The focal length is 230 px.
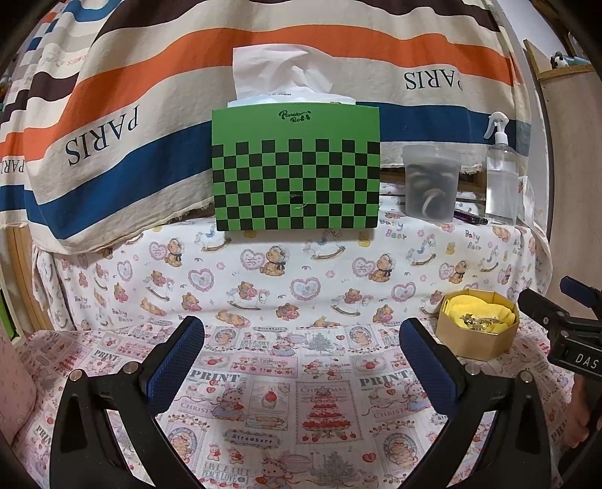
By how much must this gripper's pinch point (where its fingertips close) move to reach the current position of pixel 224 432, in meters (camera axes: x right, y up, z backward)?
(-0.061, -0.113, -0.008)

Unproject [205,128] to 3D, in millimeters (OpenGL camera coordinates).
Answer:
(-120, 158, -249)

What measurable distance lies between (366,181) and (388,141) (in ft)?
0.538

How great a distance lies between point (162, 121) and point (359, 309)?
0.350 metres

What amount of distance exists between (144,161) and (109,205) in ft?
0.252

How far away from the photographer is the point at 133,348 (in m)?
0.229

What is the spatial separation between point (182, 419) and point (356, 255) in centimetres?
25.4

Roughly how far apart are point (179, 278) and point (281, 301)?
0.139 meters

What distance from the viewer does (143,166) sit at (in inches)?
8.77

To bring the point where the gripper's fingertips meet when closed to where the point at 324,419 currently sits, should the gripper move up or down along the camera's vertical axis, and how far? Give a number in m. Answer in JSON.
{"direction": "down", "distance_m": 0.110}

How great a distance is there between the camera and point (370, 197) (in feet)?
0.748

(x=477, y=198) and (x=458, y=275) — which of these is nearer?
(x=458, y=275)

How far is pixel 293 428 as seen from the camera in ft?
0.492

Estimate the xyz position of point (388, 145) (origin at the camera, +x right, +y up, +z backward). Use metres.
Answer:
(0.144, 0.170, -0.326)

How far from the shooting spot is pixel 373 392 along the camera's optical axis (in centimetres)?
18.6

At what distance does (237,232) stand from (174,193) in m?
0.107

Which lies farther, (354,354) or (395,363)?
(354,354)

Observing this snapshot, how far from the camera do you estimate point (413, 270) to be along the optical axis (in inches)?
10.89

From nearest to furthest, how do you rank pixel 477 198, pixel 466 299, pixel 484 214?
pixel 466 299
pixel 484 214
pixel 477 198

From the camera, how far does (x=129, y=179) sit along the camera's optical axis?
22.1 cm

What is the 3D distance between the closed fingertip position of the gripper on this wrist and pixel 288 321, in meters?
0.180

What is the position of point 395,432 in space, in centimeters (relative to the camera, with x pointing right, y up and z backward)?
(8.0, -15.1, -13.6)

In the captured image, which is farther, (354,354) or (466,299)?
(466,299)

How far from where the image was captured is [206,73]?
0.691 ft

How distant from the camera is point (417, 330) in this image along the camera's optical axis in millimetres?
90

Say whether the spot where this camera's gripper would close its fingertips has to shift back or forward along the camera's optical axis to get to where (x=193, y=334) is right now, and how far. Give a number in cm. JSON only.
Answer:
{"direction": "back", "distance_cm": 3.9}

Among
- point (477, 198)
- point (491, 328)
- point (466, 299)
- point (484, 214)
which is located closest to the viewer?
point (491, 328)
